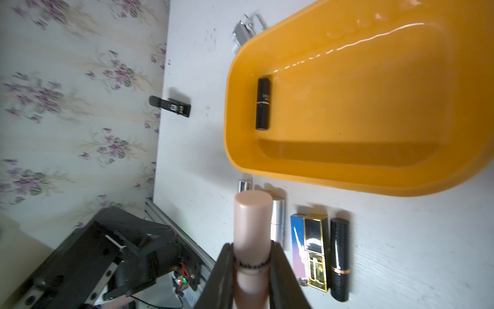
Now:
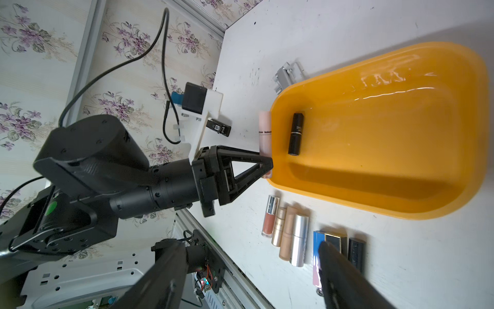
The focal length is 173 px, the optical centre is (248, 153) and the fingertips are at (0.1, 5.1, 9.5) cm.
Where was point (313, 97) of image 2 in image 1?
[277, 55]
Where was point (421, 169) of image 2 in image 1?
[409, 131]
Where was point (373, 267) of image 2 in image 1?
[357, 248]
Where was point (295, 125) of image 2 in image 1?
[261, 93]
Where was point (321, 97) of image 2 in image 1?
[287, 54]
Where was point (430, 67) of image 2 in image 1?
out of view
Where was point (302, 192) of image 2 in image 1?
[273, 175]
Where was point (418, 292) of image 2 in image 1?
[408, 270]
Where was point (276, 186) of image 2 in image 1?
[244, 170]
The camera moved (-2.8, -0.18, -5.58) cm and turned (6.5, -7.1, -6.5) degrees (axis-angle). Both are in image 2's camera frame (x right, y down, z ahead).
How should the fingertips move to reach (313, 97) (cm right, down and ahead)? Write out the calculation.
Match in image 1: (277, 55)
Lens distortion: small
Corrected for the turn = (277, 55) rotated by (-6.5, 7.1, 6.5) degrees = (307, 82)
Shift in y = 82 - 97 = -15 px
Pixels from centre = 82 - 153 = -71 px
Depth = (focal length · move down - pixels from centre · move ahead) / shift = (173 · (-0.18) - (-71) · (-5.58)) / (-15) = (-31.14 - 396.18) / (-15) = -427.32 / (-15) = 28.5 cm
Right of the camera ≈ 10.7 cm
Down from the camera ≈ -8.5 cm
Offset = (right, down, depth) - fingertips = (10.7, -8.5, 28.5) - (0.1, 5.1, 9.5) = (10.6, -13.6, 19.0) cm
Between the fingers? no
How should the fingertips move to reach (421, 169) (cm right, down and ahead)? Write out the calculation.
Match in image 1: (409, 131)
Lens distortion: small
Corrected for the turn = (409, 131) rotated by (-6.5, 7.1, 6.5) degrees = (455, 171)
Shift in x = 455 - 421 = 34 px
Pixels from centre = 455 - 248 = 207 px
Depth = (focal length · move right - pixels from centre · move ahead) / shift = (173 · (-2.8) - 207 · (-5.58)) / 34 = (-484.4 - (-1155.06)) / 34 = 670.66 / 34 = 19.7 cm
Right of the camera = (x - centre x) · depth / focal length = (421 - 248) · 19.7 / 173 = 19.7 cm
Down from the camera = (y - centre y) · depth / focal length = (169 - 153) · 19.7 / 173 = 1.8 cm
Offset = (right, down, depth) - fingertips = (19.7, 1.8, 19.7) - (0.1, 5.1, 9.5) = (19.6, -3.3, 10.2) cm
Between the fingers? no
